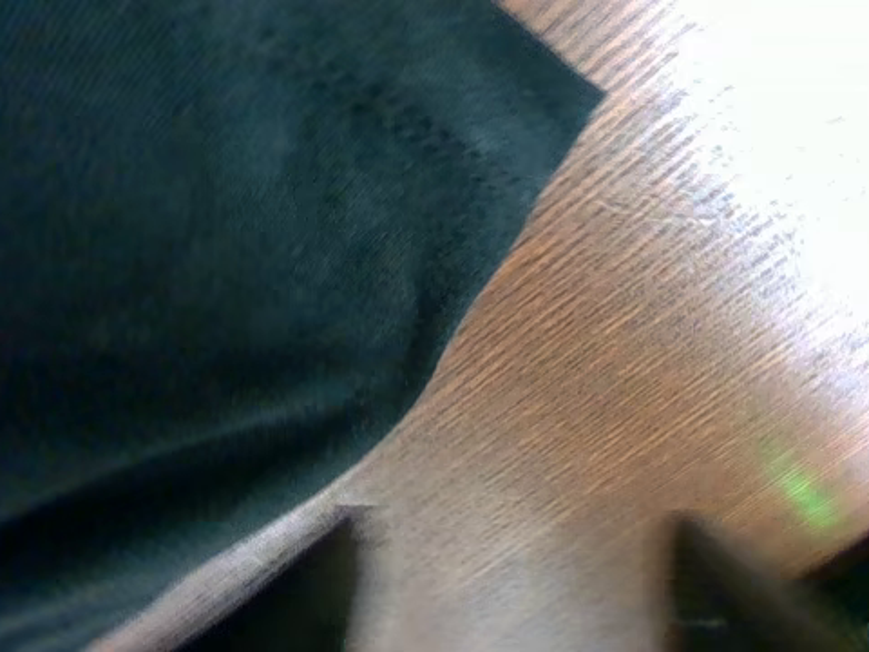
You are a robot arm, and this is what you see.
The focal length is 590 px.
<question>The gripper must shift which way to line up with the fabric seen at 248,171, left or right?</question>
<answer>left</answer>
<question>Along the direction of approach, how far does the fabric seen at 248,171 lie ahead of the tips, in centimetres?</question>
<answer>1.7cm</answer>
